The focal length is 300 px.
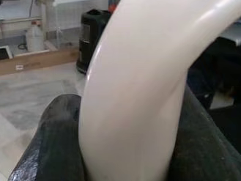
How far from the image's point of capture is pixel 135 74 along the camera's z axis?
0.256ft

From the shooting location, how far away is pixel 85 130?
63mm

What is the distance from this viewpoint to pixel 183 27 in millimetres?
83

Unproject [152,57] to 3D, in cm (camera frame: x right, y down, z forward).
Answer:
(0.8, -0.9, 8.3)

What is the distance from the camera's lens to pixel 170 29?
0.274ft

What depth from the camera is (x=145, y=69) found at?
81 millimetres

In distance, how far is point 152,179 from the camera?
65 mm

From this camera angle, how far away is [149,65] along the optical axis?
0.08 meters

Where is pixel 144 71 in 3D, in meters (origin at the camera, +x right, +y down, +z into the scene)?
(0.006, -0.005, 0.080)

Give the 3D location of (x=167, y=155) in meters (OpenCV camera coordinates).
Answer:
(0.010, 0.014, 0.064)

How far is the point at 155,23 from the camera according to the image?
0.276 ft

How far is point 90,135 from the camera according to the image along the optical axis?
6.2 centimetres
